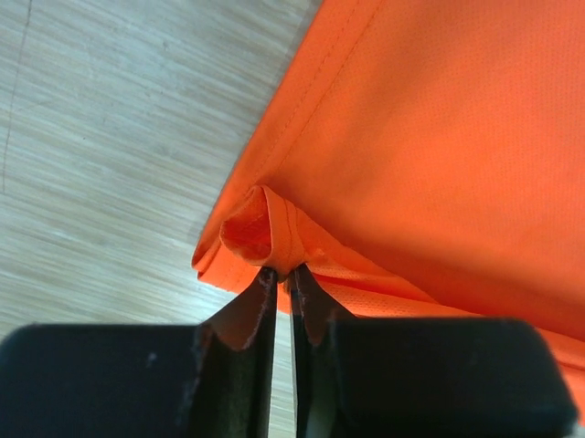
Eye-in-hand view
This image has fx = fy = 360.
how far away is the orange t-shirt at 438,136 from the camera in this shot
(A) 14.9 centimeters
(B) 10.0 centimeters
A

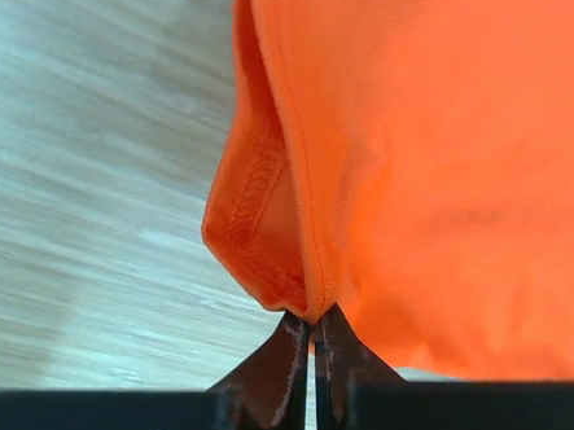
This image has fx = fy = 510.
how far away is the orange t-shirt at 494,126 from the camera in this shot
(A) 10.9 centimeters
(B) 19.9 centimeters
B

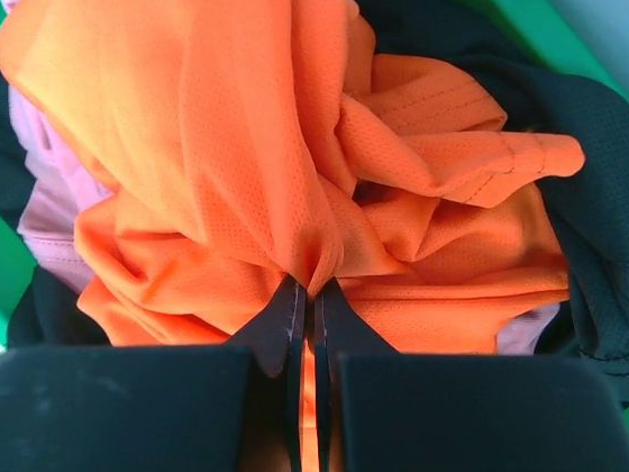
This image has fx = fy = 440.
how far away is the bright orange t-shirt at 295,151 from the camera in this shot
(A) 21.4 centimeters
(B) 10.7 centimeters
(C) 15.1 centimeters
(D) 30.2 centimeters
B

